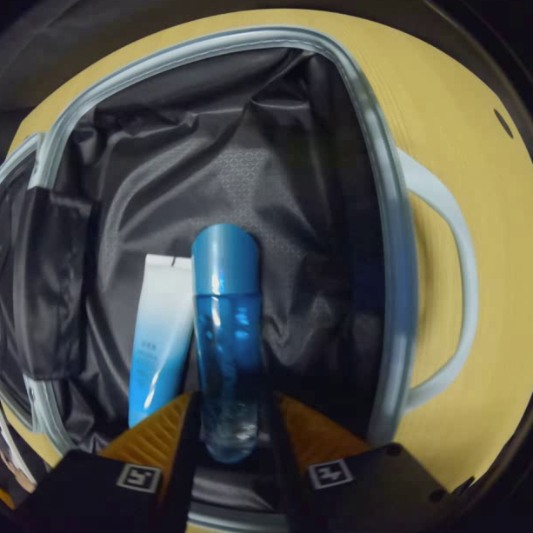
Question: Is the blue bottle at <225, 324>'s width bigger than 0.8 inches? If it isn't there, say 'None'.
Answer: yes

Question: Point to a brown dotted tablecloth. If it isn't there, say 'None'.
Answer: None

